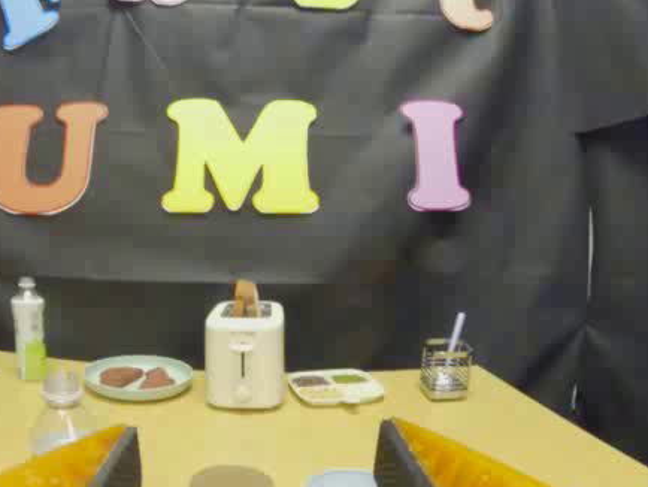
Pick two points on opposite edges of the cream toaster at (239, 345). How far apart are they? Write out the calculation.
True span: about 12.5 cm
Edges: (203, 345), (284, 345)
Span in the image = 284 - 203 = 81 px
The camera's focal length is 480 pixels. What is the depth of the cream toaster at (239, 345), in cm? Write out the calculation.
Depth = focal length * true span / span in the image = 480 * 12.5 / 81 = 74.1 cm
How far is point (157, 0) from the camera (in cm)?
105.4
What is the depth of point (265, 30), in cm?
107.1
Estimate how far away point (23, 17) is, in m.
1.020
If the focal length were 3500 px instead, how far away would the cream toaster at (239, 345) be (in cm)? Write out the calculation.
Depth = focal length * true span / span in the image = 3500 * 12.5 / 81 = 540.1 cm
